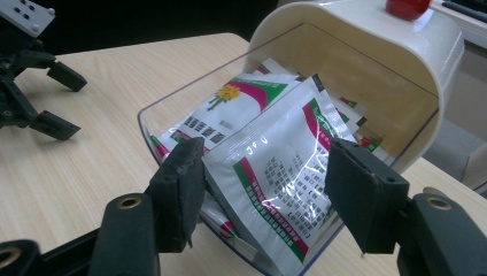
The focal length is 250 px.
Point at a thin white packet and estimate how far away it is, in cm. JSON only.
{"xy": [265, 165], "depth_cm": 12.0}
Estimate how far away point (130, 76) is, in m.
0.395
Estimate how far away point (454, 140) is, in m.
1.761
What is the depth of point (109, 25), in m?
0.680
